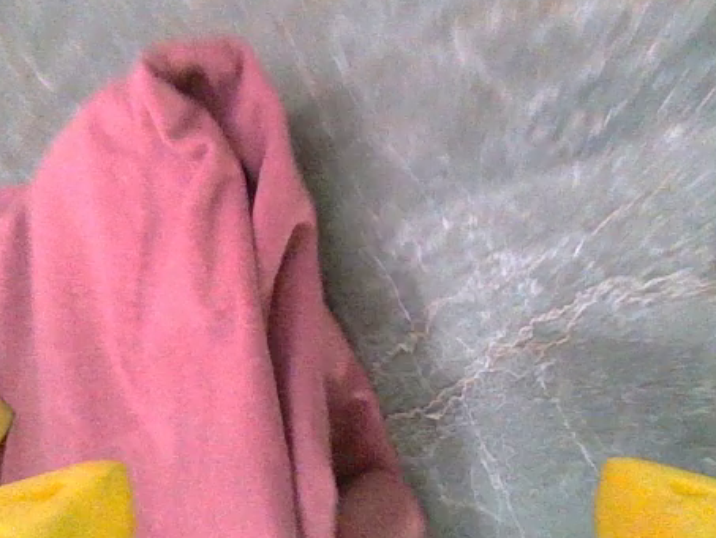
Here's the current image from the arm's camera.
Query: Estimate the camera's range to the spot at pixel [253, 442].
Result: 5.9 in
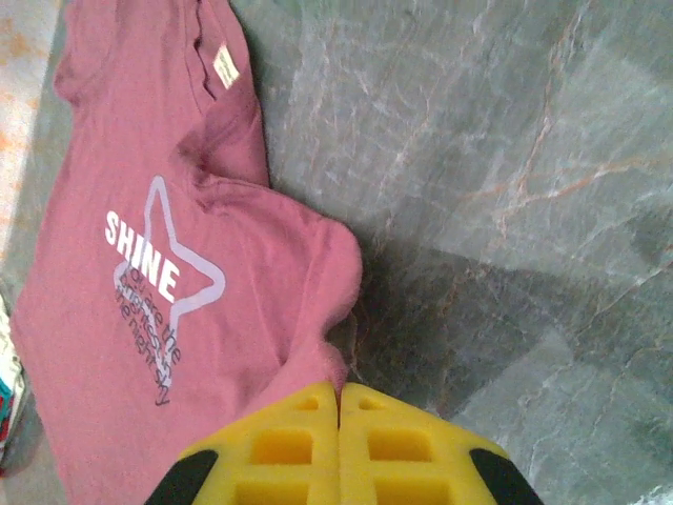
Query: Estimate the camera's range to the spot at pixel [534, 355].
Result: 6.9 in
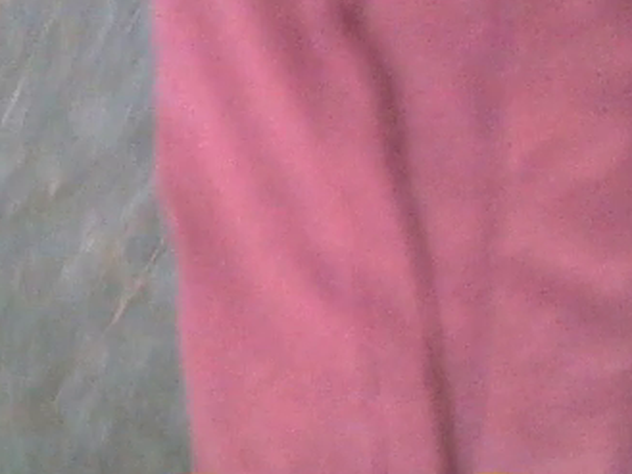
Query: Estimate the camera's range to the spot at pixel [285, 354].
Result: 9.6 in
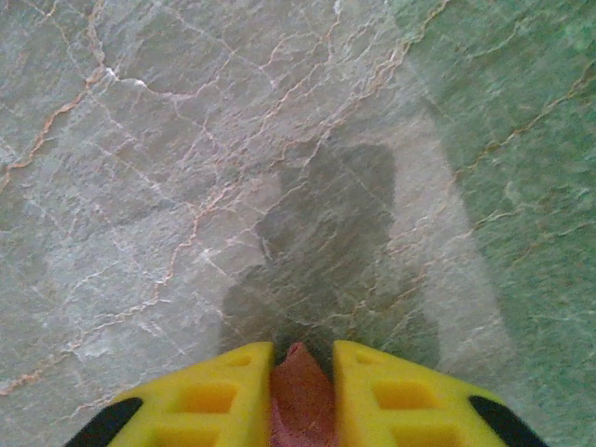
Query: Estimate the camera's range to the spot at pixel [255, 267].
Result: 3.7 in
